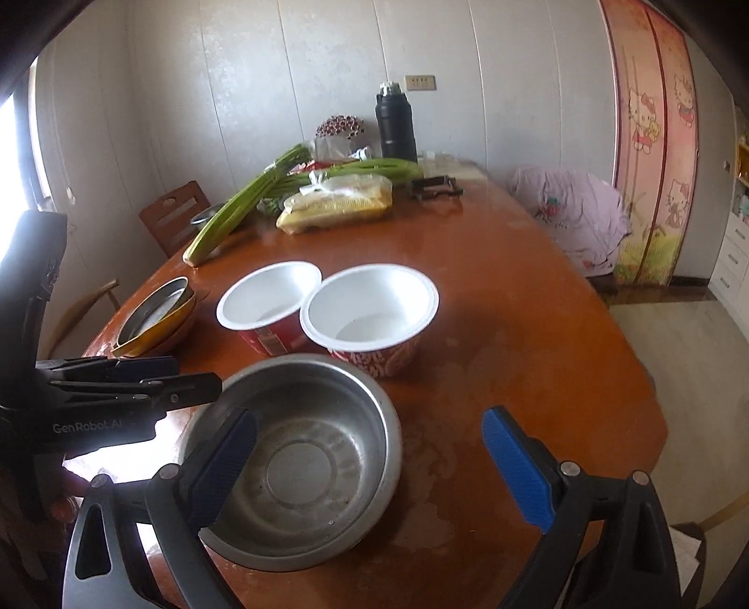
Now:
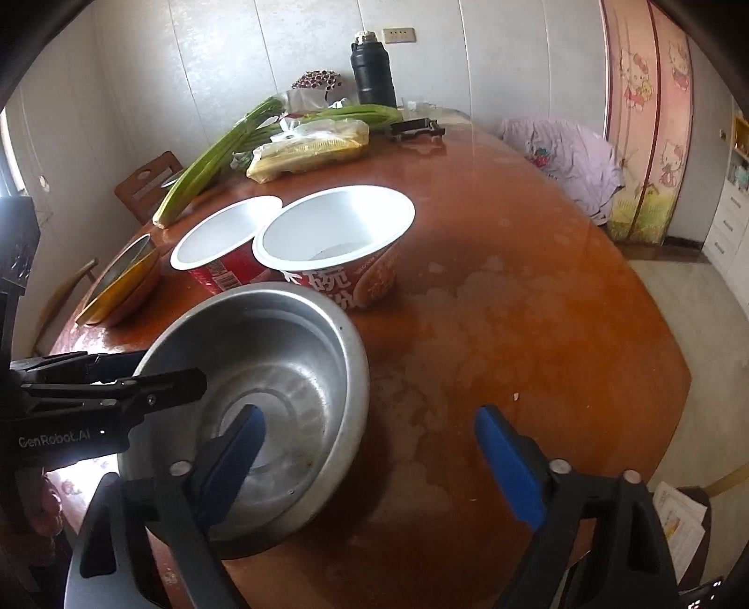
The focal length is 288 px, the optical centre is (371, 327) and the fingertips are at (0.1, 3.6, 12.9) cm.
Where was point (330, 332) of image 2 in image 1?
[367, 398]
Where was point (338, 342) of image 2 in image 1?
[374, 406]
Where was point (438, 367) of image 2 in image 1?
[451, 428]
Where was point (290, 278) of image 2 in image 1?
[333, 351]
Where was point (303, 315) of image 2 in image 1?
[343, 383]
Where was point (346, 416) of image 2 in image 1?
[386, 464]
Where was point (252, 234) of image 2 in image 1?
[297, 305]
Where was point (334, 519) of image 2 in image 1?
[365, 544]
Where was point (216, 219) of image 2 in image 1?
[257, 278]
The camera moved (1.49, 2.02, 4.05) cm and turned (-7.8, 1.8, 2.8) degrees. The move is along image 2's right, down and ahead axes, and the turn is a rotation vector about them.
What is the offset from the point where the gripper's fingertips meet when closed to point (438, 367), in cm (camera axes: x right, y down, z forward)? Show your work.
In image 1: (451, 428)
Lens distortion: too large to triangulate
Depth ≈ 15.6 cm
Right of the camera = (x - centre x) * depth / focal length = (438 - 371) * 15.6 / 288 = 3.6 cm
Down from the camera = (y - centre y) * depth / focal length = (367 - 327) * 15.6 / 288 = 2.2 cm
From the fingertips = (right, down, depth) - fingertips = (3.6, 2.2, 15.6) - (0.1, 3.6, 12.9) = (3.5, -1.4, 2.7) cm
Between the fingers? no
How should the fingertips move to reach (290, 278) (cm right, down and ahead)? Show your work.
In image 1: (333, 351)
Lens distortion: too large to triangulate
Depth ≈ 16.8 cm
Right of the camera ≈ -4.9 cm
Down from the camera ≈ -3.0 cm
From the fingertips = (right, down, depth) - fingertips = (-4.9, -3.0, 16.8) - (0.1, 3.6, 12.9) = (-5.0, -6.6, 3.9) cm
Between the fingers? no
